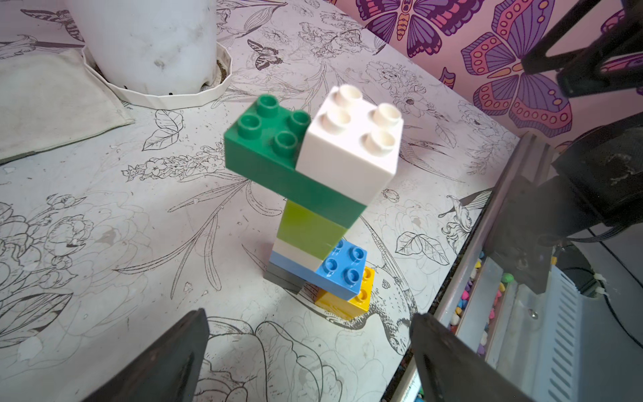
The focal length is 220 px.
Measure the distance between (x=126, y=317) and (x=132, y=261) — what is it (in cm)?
3.8

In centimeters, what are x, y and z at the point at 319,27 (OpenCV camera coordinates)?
(1.9, -36.9, 52.3)

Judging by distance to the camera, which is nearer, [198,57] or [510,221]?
[198,57]

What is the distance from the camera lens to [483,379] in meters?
0.06

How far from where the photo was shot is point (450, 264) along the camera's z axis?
256 mm

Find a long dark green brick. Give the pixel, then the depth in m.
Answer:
(265, 146), 0.089 m

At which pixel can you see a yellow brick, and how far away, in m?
[348,305], 0.169 m

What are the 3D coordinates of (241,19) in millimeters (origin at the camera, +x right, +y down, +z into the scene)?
(-137, -328, 443)

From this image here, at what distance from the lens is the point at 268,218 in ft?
0.74

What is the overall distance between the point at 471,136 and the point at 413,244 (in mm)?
306

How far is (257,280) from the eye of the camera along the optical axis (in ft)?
0.63

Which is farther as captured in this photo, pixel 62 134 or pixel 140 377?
pixel 62 134

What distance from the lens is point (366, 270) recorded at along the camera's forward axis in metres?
0.18

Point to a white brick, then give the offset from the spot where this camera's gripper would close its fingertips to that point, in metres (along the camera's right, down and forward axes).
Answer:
[347,149], offset (0.012, -0.065, -0.021)

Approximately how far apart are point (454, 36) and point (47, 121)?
692 millimetres

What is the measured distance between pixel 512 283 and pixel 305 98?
0.35 m

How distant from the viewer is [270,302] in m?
0.19

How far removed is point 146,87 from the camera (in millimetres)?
249

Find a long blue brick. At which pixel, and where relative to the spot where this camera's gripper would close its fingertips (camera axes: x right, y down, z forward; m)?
[341,268], offset (0.020, -0.005, 0.060)

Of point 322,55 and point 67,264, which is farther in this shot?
point 322,55

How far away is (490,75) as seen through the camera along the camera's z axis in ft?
1.60
